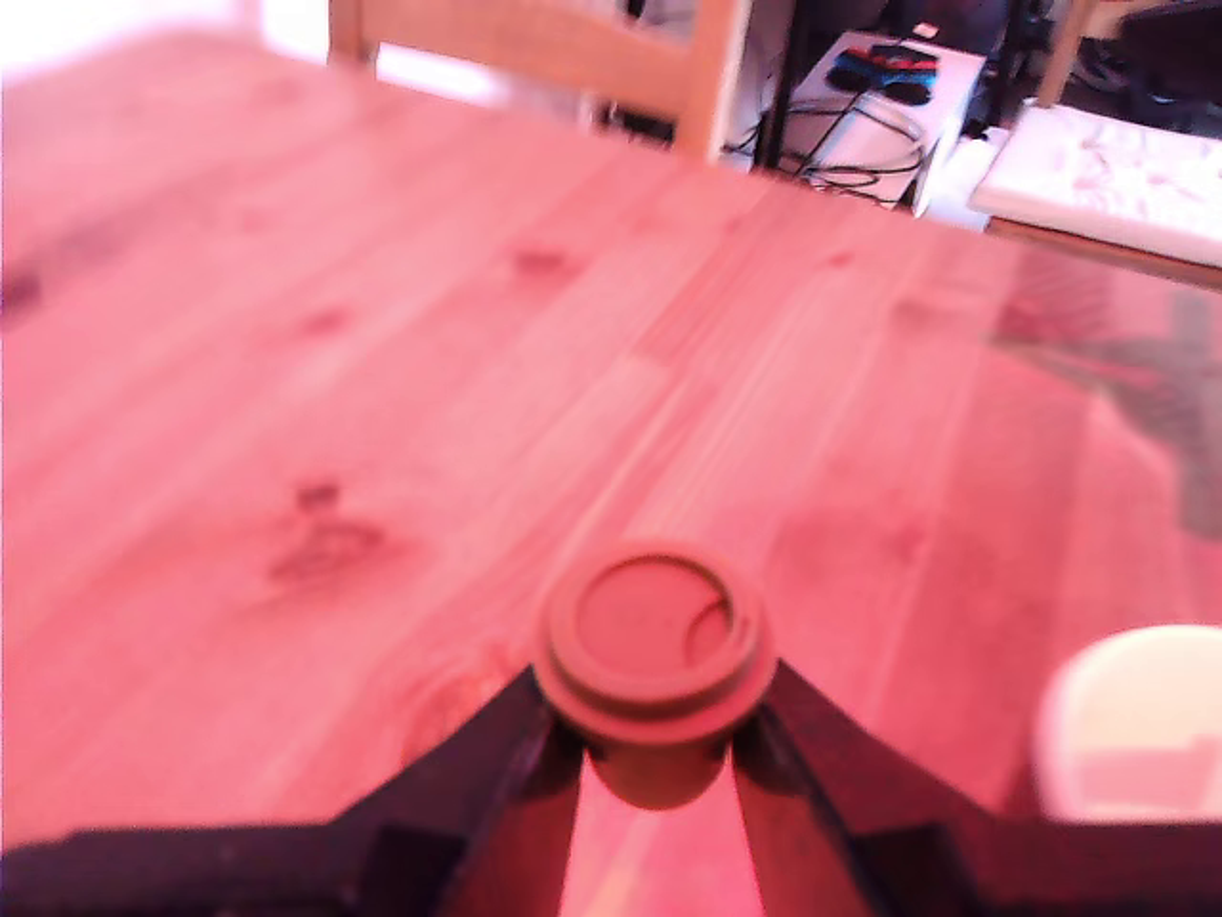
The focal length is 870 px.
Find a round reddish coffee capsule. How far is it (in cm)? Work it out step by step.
Location: (655, 658)
Edge pixels: (583, 732), (738, 577)
Size in pixels = sqrt((738 - 583)^2 + (732 - 577)^2) = 219 px
Real size ≈ 2.5 cm
Depth = focal length * real size / size in pixels = 870 * 2.5 / 219 = 9.9 cm
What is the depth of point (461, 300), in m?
0.398
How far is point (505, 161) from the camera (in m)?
0.506
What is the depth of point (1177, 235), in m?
1.032
